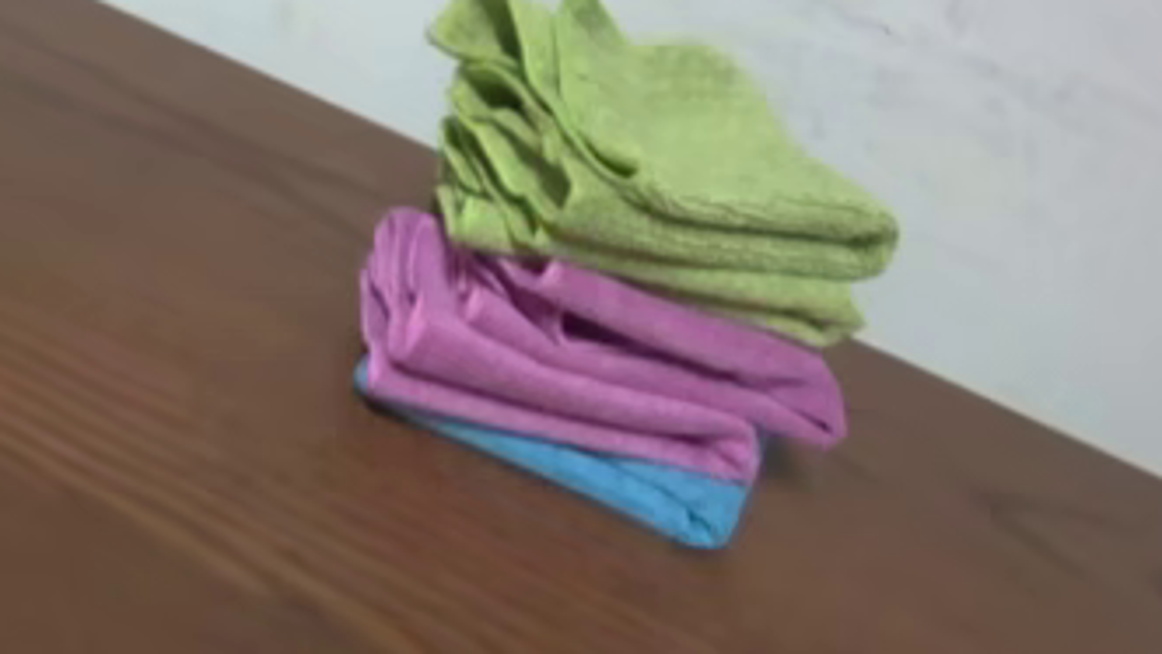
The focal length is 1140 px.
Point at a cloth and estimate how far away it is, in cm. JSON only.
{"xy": [628, 169], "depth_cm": 37.3}
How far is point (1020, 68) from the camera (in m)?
0.560
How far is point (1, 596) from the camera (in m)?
0.321
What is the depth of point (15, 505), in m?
0.348
